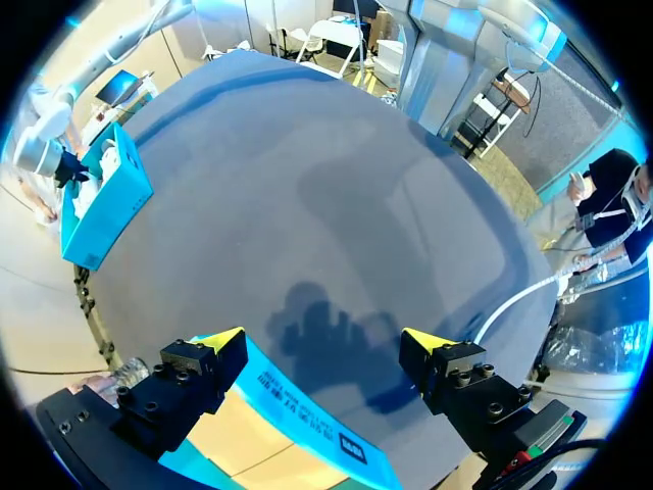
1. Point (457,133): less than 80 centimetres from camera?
no
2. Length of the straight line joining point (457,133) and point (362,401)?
2.060 metres
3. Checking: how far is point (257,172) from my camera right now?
0.419 metres
